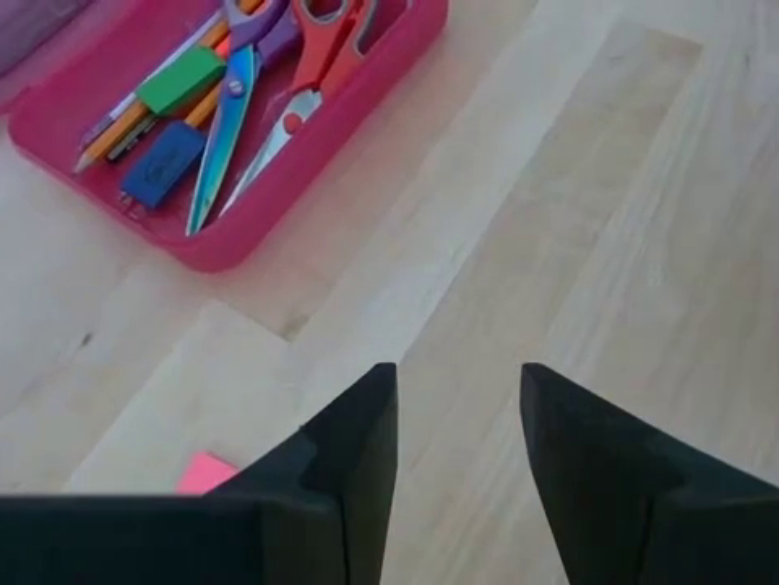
For the pink eraser at column 208, row 472 to reach the location of the small blue eraser at column 161, row 168, what distances along the camera's left/right, up/down and forward/back are needed? In cm, please. Use signs: + is right and up and forward.
Answer: (-4.6, +13.6, +5.6)
The pink case at column 43, row 59 is the destination. Which way should the small blue eraser at column 161, row 168 be pushed: left or right?
Answer: left
To bring the pink eraser at column 208, row 472 over to the pink case at column 43, row 59, does the robot need to move it down or up in the image?
Answer: up
